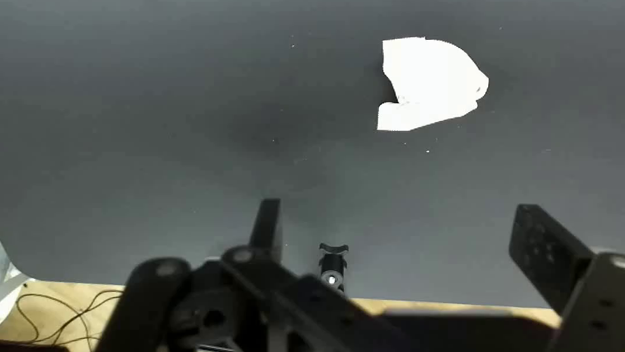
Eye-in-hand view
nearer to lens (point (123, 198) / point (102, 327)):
Point (123, 198)
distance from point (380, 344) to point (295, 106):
22.0 in
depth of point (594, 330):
3.3 in
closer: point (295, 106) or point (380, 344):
Point (380, 344)
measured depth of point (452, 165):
25.6 in
